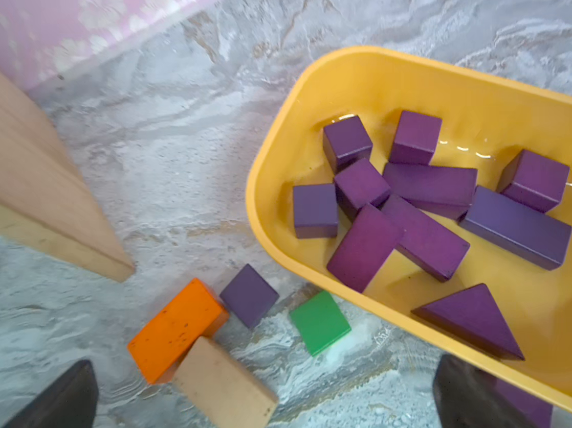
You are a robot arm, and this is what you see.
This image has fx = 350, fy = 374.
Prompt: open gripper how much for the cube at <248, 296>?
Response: Roughly 3.2 centimetres.

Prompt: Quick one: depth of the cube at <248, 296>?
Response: The camera is 23.8 centimetres from the cube at <248, 296>.

